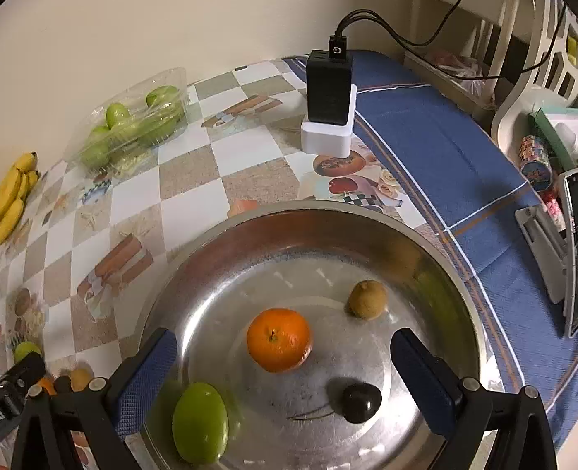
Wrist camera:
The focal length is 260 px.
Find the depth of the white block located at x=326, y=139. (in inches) 8.8
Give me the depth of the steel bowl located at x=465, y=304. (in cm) 12.9
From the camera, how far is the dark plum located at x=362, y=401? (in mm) 119
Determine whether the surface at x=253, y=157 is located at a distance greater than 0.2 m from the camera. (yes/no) Yes.
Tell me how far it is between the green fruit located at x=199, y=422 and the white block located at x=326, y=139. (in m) 0.244
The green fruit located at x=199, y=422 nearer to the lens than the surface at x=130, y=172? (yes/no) Yes.
